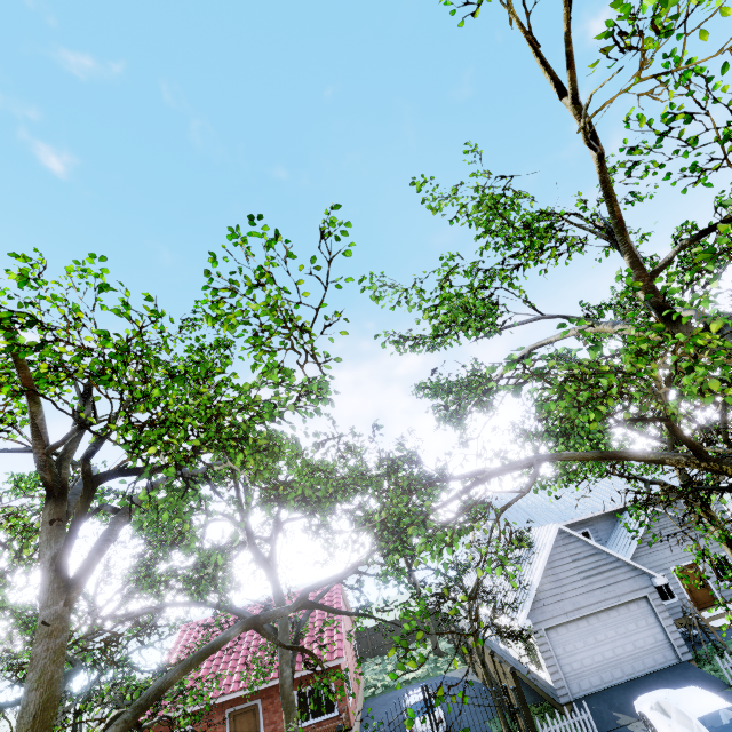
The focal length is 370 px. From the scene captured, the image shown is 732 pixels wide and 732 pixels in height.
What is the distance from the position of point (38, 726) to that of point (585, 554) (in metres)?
19.8

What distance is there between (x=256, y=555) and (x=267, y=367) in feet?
41.3

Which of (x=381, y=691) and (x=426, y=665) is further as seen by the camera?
(x=426, y=665)

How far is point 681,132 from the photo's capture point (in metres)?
6.20

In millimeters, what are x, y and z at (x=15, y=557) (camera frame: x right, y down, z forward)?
(-7517, 4108, 7848)

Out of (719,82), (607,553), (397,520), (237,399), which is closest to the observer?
(237,399)

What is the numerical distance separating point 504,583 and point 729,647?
359 inches

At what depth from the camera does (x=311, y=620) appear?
21.3 m

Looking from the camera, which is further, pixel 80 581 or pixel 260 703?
pixel 260 703

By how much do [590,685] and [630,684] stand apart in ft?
4.87

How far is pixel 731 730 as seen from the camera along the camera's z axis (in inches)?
401

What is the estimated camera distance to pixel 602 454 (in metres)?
6.80

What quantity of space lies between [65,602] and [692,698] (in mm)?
16977

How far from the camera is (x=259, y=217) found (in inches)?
197

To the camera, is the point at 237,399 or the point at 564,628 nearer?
the point at 237,399

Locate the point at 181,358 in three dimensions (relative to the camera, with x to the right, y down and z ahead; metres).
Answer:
(-2.11, -0.08, 4.18)

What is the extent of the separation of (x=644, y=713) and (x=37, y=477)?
75.0ft

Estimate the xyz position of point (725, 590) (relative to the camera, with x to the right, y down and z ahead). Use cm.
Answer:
(2022, 1264, 2058)

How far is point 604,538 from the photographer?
24688 millimetres

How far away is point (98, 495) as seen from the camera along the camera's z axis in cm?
1323

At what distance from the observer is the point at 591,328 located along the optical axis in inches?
356

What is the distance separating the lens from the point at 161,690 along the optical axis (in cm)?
556

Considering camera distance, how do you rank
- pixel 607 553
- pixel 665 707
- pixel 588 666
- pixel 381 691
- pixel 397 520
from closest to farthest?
pixel 397 520 < pixel 665 707 < pixel 588 666 < pixel 607 553 < pixel 381 691
